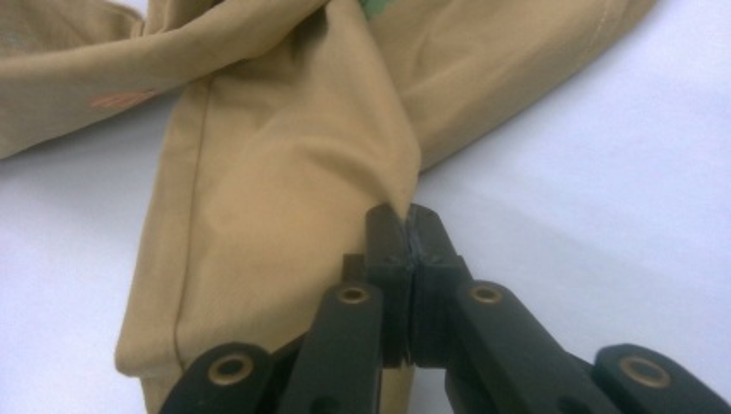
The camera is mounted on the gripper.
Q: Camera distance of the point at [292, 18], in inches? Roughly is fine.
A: 6 in
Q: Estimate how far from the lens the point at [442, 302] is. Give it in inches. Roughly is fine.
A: 3 in
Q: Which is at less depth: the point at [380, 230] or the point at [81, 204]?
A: The point at [380, 230]
